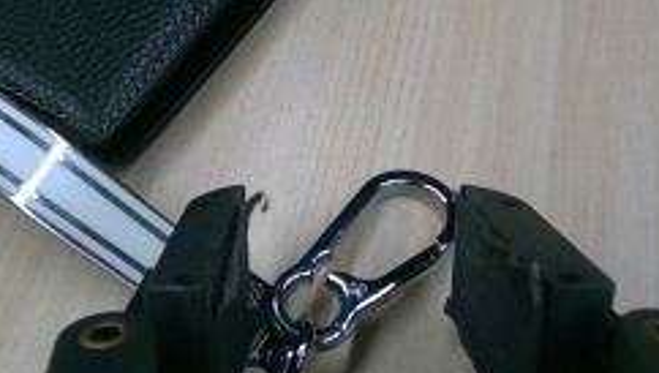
Operator: How far away does pixel [363, 309] sit from the point where this was shot?
Robot: 0.113 m
Operator: How far does pixel [445, 93] lie from the point of view of this shot?
Robot: 0.138 m
Operator: What's the z-distance of pixel [595, 284] from the camera?
Robot: 0.068 m
Operator: Estimate depth: pixel [55, 72].
Robot: 0.129 m
Operator: Distance from pixel [336, 148] to pixel [445, 93]?
Robot: 0.029 m
